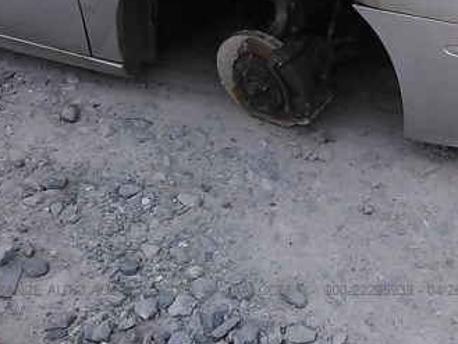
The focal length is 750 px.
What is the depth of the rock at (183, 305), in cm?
214.3
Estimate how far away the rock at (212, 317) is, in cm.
211.3
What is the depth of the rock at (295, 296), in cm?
217.4
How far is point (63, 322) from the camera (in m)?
2.12
